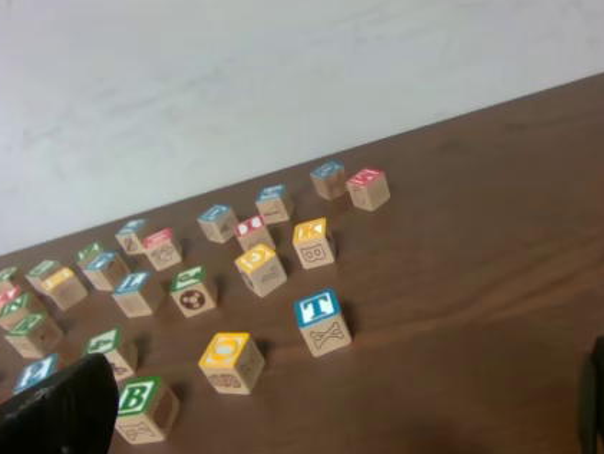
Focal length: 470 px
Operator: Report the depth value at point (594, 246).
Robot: approximately 32.1 cm
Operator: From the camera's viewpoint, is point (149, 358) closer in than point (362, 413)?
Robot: no
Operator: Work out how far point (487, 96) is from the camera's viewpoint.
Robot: approximately 56.8 cm
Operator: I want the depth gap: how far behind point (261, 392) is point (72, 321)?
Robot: approximately 17.0 cm
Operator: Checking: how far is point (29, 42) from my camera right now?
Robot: approximately 56.5 cm
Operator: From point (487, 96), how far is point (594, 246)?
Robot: approximately 30.5 cm
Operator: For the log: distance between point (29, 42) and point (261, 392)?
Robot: approximately 50.1 cm
